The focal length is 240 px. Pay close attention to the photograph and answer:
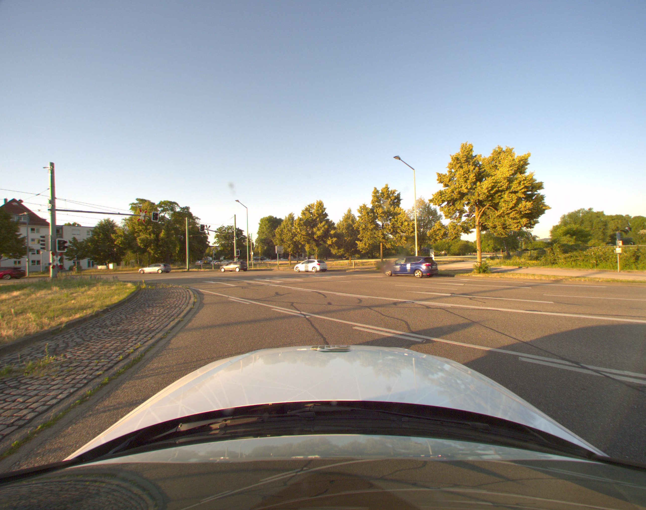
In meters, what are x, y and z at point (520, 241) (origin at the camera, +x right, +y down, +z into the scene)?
(32.17, -2.04, 40.41)

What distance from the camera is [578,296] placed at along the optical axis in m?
8.87

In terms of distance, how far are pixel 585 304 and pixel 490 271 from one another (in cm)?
1426

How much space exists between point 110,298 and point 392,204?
82.7 ft

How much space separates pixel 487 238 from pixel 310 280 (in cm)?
4043

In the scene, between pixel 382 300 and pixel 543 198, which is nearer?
pixel 382 300

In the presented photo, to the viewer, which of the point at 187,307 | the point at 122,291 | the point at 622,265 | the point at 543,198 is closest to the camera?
the point at 187,307

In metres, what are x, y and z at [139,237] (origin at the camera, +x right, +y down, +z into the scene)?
(-30.67, -2.57, 39.43)

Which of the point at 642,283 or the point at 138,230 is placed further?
the point at 138,230

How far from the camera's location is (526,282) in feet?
45.6

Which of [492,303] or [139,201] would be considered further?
[139,201]

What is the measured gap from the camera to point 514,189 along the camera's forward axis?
15.8m

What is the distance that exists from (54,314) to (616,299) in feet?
54.8

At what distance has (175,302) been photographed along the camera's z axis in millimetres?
8134

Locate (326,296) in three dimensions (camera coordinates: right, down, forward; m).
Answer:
(-0.02, 1.66, 9.41)

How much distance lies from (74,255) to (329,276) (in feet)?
144

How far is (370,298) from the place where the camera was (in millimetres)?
8954

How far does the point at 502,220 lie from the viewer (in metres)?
17.0

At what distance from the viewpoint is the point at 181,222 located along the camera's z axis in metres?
46.0

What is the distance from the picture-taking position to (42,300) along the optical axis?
324 inches

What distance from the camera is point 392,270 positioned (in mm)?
19283

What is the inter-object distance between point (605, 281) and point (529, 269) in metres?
8.26

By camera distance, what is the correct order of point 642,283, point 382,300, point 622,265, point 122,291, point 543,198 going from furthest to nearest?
point 622,265, point 543,198, point 642,283, point 122,291, point 382,300
